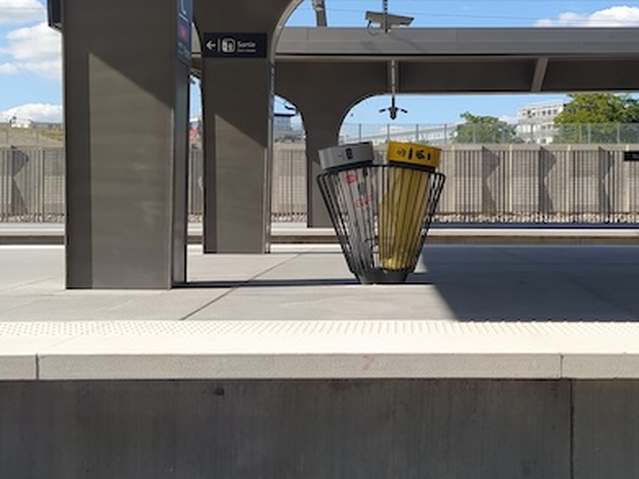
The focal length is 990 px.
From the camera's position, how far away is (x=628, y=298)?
7.82m

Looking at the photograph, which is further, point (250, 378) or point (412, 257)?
point (412, 257)

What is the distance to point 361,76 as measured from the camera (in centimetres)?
2630

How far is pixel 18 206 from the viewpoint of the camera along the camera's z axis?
37.7 metres

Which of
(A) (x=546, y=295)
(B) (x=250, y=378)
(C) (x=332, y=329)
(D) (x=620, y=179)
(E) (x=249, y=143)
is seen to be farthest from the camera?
(D) (x=620, y=179)

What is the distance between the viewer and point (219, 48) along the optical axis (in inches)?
544

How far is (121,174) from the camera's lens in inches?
330

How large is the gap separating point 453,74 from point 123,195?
20522 millimetres

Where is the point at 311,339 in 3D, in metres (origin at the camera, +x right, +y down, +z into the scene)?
(-0.04, 0.50, 5.07)

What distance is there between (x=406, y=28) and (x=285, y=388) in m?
20.9

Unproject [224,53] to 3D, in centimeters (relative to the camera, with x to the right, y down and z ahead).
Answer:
(-130, -258, 1379)

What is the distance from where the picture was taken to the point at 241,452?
4.71 metres

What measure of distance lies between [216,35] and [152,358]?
9779mm

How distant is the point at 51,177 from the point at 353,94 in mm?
15505

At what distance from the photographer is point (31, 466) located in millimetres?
4793

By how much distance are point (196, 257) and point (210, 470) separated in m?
8.70

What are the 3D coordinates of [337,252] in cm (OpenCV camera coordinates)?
(29, 20, 1544)

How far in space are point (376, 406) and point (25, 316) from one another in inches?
113

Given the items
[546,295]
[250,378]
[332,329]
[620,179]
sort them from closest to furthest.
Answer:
[250,378] → [332,329] → [546,295] → [620,179]

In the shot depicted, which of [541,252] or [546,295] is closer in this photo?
[546,295]

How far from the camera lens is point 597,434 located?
4577 mm

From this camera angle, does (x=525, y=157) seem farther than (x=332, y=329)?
Yes

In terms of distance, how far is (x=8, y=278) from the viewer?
10041 millimetres
